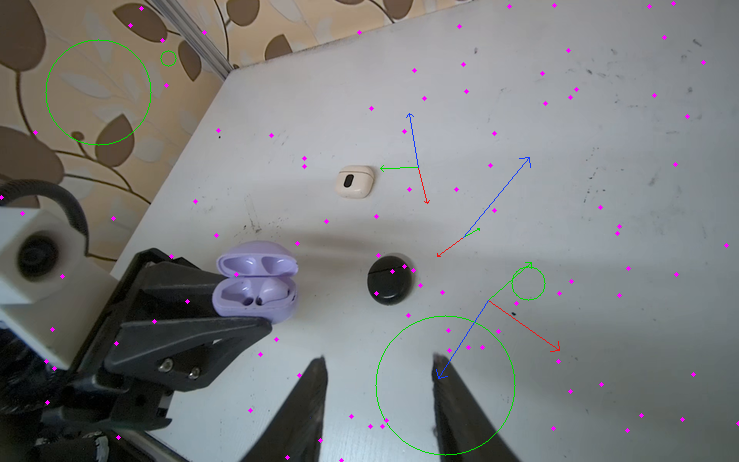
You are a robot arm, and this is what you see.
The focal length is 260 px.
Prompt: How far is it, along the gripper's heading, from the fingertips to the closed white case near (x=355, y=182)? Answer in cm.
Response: 27 cm

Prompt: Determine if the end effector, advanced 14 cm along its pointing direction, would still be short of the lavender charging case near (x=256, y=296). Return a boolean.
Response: False

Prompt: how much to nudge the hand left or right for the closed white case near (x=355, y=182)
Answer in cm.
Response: Left 3 cm

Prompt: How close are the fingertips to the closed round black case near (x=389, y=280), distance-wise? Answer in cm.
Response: 18 cm

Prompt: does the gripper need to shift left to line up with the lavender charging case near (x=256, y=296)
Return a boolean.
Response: True

